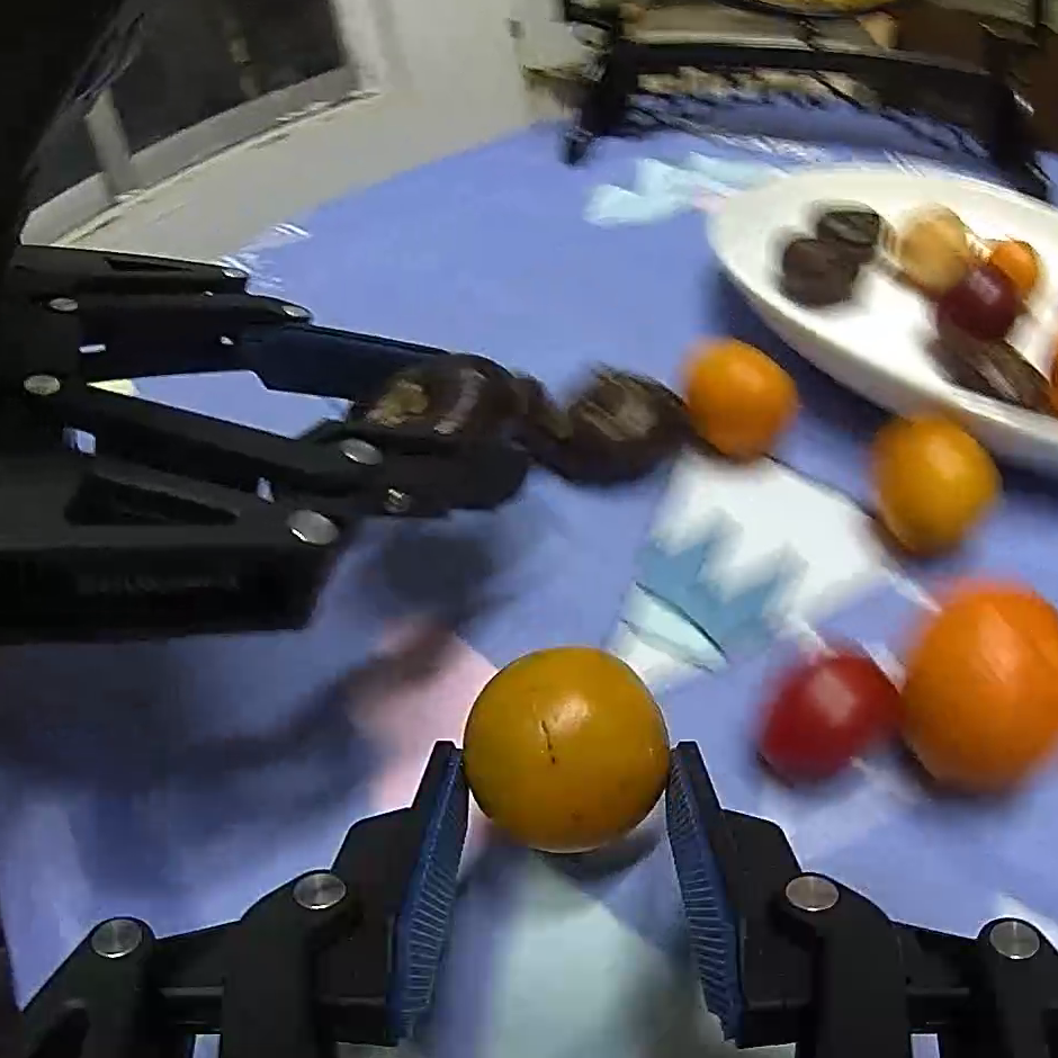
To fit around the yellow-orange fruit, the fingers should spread 35mm.
